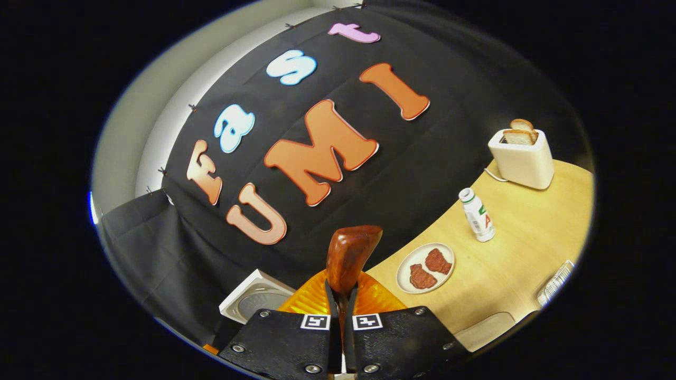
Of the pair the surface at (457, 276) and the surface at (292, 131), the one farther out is the surface at (292, 131).
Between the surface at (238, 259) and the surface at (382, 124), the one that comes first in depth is the surface at (382, 124).
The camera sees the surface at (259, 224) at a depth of 710 millimetres.
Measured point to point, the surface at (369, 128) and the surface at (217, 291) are 1119 millimetres apart.
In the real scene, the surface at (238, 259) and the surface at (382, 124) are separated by 1046 millimetres, point to point.
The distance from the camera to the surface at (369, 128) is 564 millimetres.
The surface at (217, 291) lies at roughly 546 millimetres from the camera.
